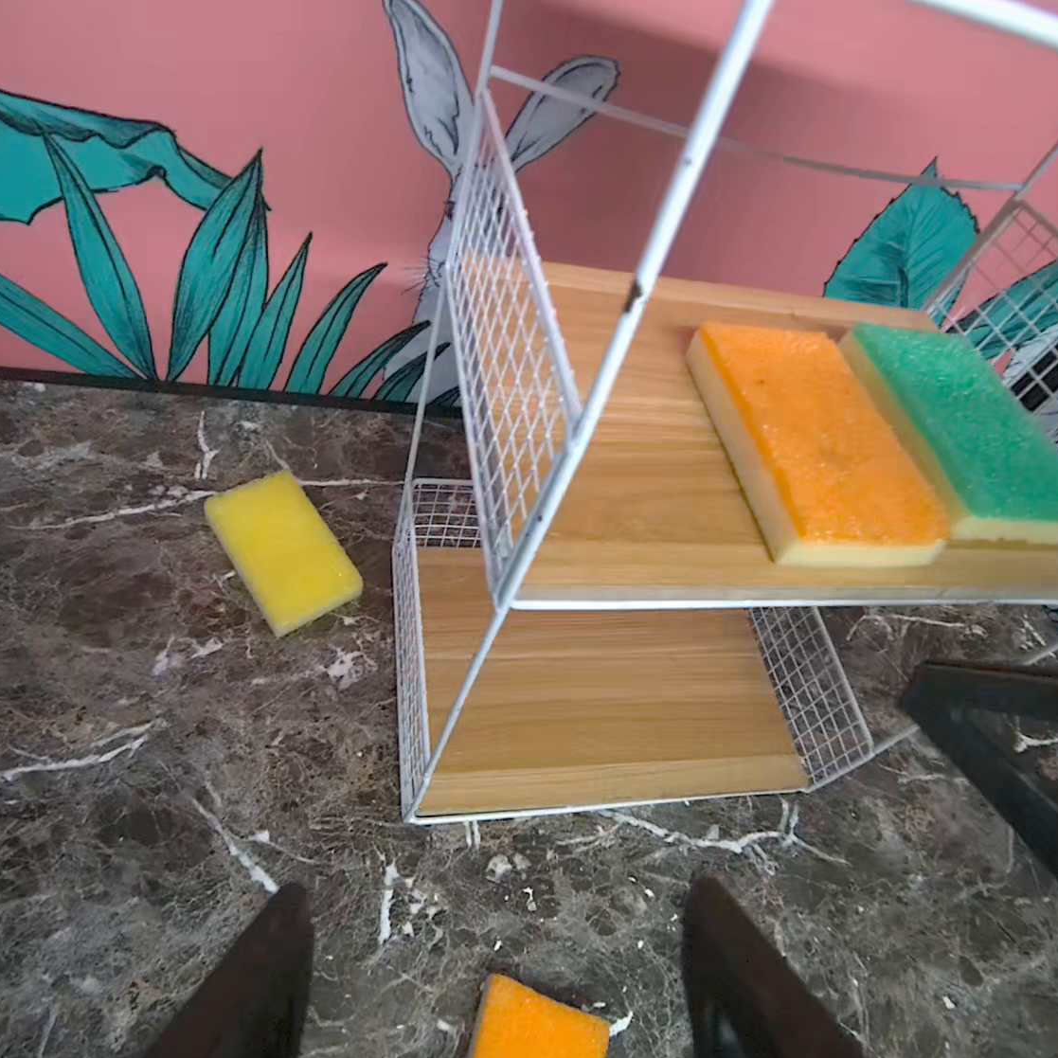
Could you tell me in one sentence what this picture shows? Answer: A two-tier rack with white wire sides and wooden shelves stands on a dark marbled surface by a pink wall with painted leaves and a rabbit, with colourful sponges on the rack and around it.
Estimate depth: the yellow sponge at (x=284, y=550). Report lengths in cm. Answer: 47
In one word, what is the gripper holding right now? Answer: Nothing
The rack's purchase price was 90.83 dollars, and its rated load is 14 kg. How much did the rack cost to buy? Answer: 90.83 dollars
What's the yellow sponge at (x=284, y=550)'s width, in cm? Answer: 7
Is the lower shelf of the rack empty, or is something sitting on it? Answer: It looks empty
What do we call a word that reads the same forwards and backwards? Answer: It is called a palindrome.
